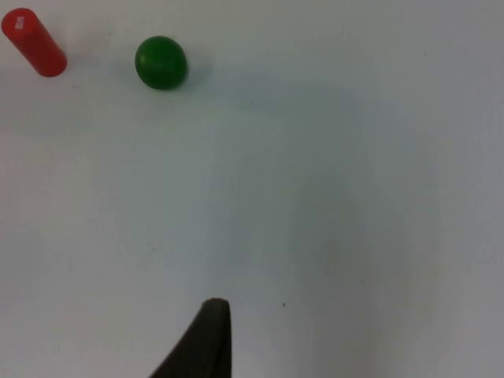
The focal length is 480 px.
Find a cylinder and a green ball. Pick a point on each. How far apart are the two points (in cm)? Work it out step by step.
Cylinder: pixel (24, 27), depth ≈ 38.8 cm
Green ball: pixel (160, 58), depth ≈ 40.3 cm
Gap in the image plane ≈ 10.8 cm
Depth gap = 40.3 - 38.8 = 1.5 cm
Total distance = √(gap in the image plane² + depth gap²) = √(10.8² + 1.5²) = 10.9 cm
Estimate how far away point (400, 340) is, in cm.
36.1
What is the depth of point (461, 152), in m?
0.410
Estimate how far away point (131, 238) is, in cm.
39.1
